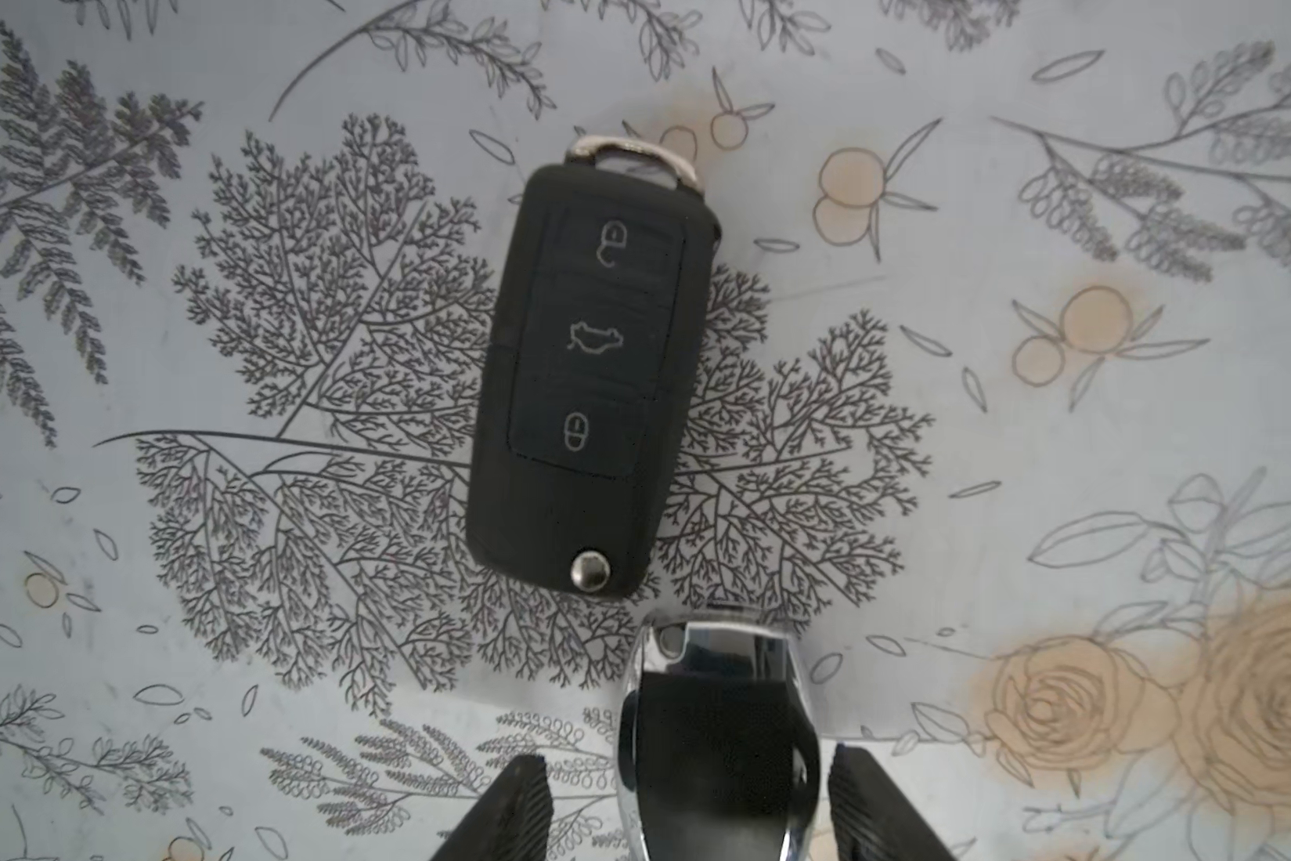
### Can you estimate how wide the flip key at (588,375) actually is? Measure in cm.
Around 3.2 cm

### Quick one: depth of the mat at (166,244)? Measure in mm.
Around 100 mm

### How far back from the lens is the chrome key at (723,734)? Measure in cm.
Around 8.4 cm

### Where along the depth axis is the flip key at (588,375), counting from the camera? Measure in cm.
Around 8.1 cm

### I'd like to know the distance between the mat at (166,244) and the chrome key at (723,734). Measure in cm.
Around 13.2 cm

